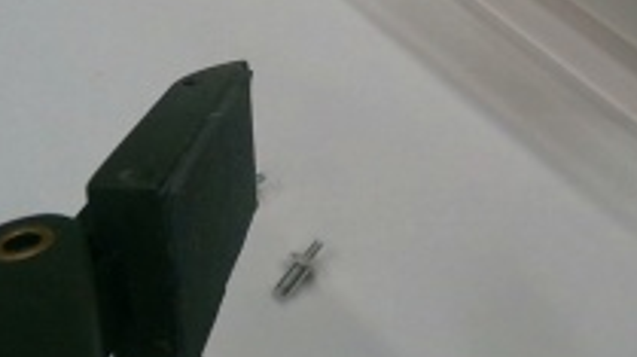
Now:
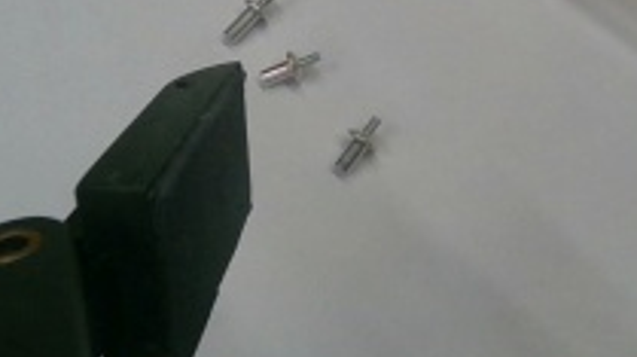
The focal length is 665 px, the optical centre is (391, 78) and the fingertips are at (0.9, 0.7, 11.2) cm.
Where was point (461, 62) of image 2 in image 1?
[404, 186]
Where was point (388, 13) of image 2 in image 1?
[334, 135]
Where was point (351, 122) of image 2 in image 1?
[294, 245]
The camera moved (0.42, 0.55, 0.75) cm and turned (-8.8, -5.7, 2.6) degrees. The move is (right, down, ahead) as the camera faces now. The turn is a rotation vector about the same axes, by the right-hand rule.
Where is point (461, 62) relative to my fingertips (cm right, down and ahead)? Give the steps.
Same point in image 1: (404, 186)
Lens distortion: small
Corrected for the turn = (404, 186) rotated by (8.8, 5.7, -2.6) degrees = (473, 81)
Disparity in y = 81 - 62 = 19 px
Pixels from centre = 81 - 78 = 3 px
Depth = (focal length * move down - pixels from centre * move ahead) / disparity = (665 * 0.55 - 3 * 0.75) / 19 = (365.75 - 2.25) / 19 = 363.5 / 19 = 19.1 cm
Right of the camera = (x - centre x) * depth / focal length = (461 - 391) * 19.1 / 665 = 2.0 cm
Down from the camera = (y - centre y) * depth / focal length = (62 - 78) * 19.1 / 665 = -0.5 cm
From the fingertips = (right, down, depth) - fingertips = (2.0, -0.5, 19.1) - (0.9, 0.7, 11.2) = (1.1, -1.2, 7.9) cm
If I closed now, would that point be between the fingertips? no
